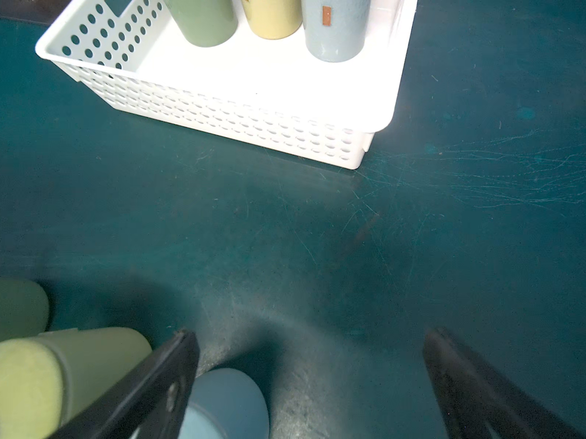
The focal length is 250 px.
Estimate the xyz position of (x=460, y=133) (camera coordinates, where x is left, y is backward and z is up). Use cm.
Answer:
(-19.1, -26.8, 9.2)

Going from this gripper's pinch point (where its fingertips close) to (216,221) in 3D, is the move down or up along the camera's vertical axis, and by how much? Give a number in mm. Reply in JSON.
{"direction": "up", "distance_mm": 46}

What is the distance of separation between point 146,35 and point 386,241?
391 millimetres

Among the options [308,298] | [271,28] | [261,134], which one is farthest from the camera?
[271,28]

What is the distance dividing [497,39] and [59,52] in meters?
0.510

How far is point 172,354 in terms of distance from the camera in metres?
0.085

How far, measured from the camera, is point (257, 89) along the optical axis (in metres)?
0.311

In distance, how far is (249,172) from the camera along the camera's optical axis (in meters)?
0.280

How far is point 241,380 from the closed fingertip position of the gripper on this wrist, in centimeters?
14.0

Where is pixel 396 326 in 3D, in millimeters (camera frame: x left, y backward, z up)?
(-94, -221, -90)

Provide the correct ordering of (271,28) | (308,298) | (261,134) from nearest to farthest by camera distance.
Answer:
(308,298)
(261,134)
(271,28)

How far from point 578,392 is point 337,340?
19.8cm

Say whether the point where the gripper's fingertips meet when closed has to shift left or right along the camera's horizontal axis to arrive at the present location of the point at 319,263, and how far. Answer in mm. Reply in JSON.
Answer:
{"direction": "right", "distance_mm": 21}

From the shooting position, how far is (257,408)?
195 millimetres

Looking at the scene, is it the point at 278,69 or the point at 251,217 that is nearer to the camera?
the point at 251,217

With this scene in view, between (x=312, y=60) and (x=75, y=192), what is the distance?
12.58 inches

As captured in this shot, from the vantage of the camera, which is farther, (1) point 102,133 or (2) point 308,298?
(1) point 102,133

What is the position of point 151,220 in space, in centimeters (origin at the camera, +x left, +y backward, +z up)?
(15.1, -27.3, 0.0)

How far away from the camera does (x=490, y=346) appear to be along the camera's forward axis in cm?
20.9

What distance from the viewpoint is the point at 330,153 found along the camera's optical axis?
247mm

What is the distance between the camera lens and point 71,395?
0.157 metres

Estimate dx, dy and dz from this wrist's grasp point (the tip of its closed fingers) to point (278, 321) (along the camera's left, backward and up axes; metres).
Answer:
(0.018, -0.135, -0.040)

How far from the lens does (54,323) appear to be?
0.250m

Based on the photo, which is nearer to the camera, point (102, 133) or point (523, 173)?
point (523, 173)

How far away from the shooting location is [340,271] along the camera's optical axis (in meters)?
0.239

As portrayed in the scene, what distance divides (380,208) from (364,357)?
13.2cm

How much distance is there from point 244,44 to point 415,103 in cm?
23.9
